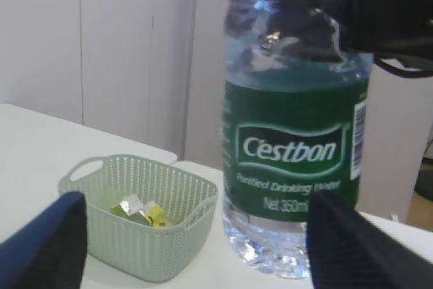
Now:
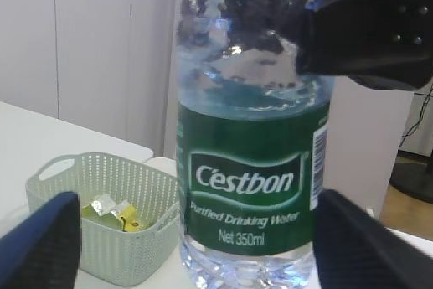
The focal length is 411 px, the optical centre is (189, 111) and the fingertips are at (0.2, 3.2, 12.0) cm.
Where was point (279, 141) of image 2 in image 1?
[323, 112]
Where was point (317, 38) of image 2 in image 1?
[360, 17]
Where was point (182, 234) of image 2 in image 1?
[228, 205]
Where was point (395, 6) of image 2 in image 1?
out of view
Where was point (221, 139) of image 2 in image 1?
[268, 111]
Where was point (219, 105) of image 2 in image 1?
[266, 79]
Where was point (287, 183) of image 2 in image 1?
[330, 152]
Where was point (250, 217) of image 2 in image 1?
[294, 184]
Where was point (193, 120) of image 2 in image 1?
[241, 96]
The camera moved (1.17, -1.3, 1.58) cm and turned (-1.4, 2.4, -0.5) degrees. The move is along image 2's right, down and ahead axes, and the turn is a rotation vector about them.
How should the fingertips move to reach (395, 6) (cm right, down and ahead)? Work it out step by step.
In image 1: out of view, so can't triangulate
Depth by eye ~ 16.2 cm
Right of the camera = (x - centre x) * depth / focal length = (395 - 189) * 16.2 / 411 = 8.1 cm
Down from the camera = (y - centre y) * depth / focal length = (6 - 111) * 16.2 / 411 = -4.1 cm
Offset = (right, down, depth) - fingertips = (8.1, -4.1, 16.2) - (0.2, 3.2, 12.0) = (7.9, -7.3, 4.2) cm
Would the fingertips close on that exact spot? no
